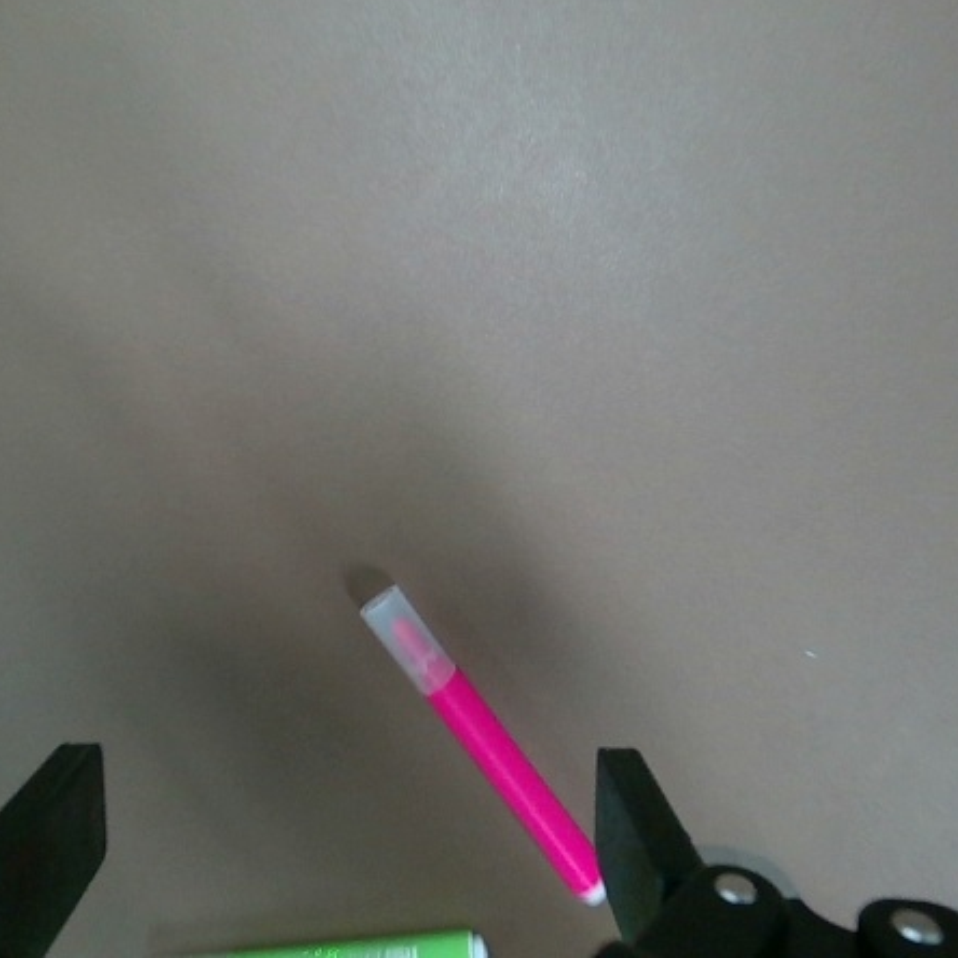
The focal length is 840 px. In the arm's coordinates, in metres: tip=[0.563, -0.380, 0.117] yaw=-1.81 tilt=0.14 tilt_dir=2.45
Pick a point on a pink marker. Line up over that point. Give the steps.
Pink marker: at (484, 756)
Where the gripper would land: (397, 556)
Offset right in the image ≈ 0.029 m
Offset up in the image ≈ -0.069 m
Image right, in the arm's axes = (cos(yaw), sin(yaw)) = (cos(-1.81), sin(-1.81)) = (-0.237, -0.972)
Image up, in the arm's axes = (-sin(yaw), cos(yaw)) = (0.972, -0.237)
Move = offset right × image right + offset up × image up = 0.029 × (-0.237, -0.972) + (-0.069) × (0.972, -0.237) = (-0.074, -0.012) m
Target = tip + move = (0.563, -0.380) + (-0.074, -0.012) = (0.489, -0.392) m
Distance to move = √((-0.074)² + (-0.012)²) = 0.075 m
Already lined up (within 0.02 m)? 0.075 ≥ 0.02, so no
